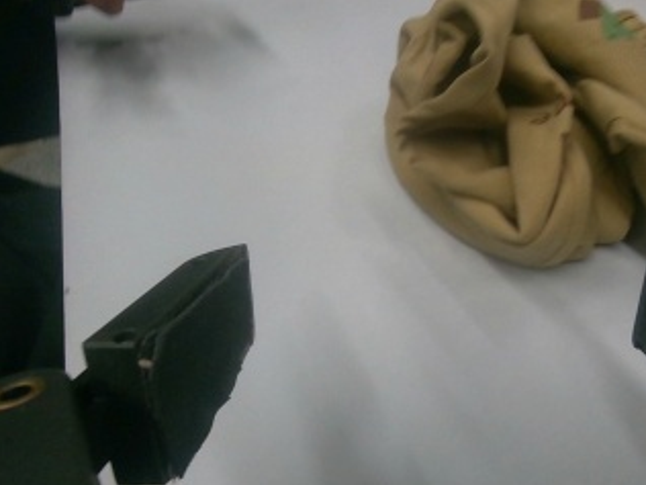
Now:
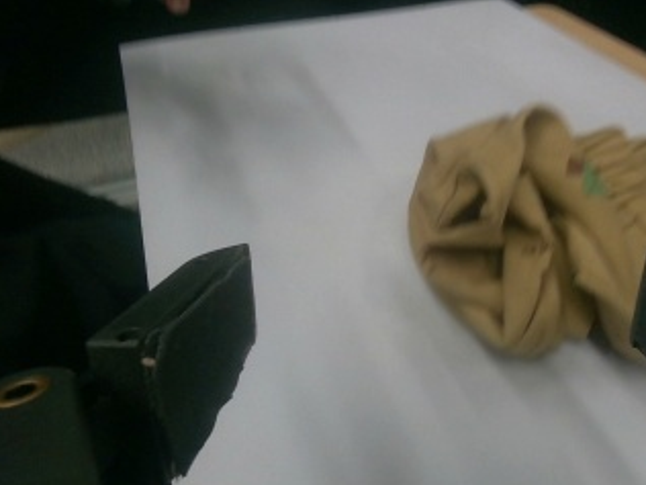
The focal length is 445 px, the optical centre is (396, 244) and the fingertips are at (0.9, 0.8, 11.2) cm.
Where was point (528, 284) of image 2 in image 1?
[545, 155]
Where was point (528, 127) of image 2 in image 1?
out of view
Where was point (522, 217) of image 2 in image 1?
[525, 75]
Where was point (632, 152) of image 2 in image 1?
out of view
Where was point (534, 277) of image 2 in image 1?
[552, 144]
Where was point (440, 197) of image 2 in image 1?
[418, 71]
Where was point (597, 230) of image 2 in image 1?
[629, 81]
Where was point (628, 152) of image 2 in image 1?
out of view
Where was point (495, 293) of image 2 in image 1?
[502, 181]
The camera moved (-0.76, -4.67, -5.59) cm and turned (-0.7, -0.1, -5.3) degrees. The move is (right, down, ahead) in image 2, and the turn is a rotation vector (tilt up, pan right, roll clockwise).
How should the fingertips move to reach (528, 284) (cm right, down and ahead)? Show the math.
In image 1: (545, 155)
Lens distortion: small
Without the rotation = (545, 155) rotated by (0.7, 0.1, 5.3) degrees = (554, 164)
Shift in y = 164 - 284 = -120 px
Pixels from centre = 164 - 244 = -80 px
Depth = (focal length * move down - pixels from centre * move ahead) / shift = (445 * (-4.67) - (-80) * (-5.59)) / (-120) = (-2078.15 - 447.2) / (-120) = -2525.35 / (-120) = 21.0 cm
Right of the camera = (x - centre x) * depth / focal length = (528 - 396) * 21.0 / 445 = 6.2 cm
Down from the camera = (y - centre y) * depth / focal length = (284 - 244) * 21.0 / 445 = 1.9 cm
Offset = (right, down, depth) - fingertips = (6.2, 1.9, 21.0) - (0.9, 0.8, 11.2) = (5.3, 1.1, 9.8) cm
Between the fingers? no
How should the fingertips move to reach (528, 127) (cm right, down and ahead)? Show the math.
In image 1: out of view, so can't triangulate
Depth by eye ~ 23.8 cm
Right of the camera = (x - centre x) * depth / focal length = (528 - 396) * 23.8 / 445 = 7.1 cm
Down from the camera = (y - centre y) * depth / focal length = (127 - 244) * 23.8 / 445 = -6.3 cm
Offset = (right, down, depth) - fingertips = (7.1, -6.3, 23.8) - (0.9, 0.8, 11.2) = (6.2, -7.1, 12.6) cm
Between the fingers? no
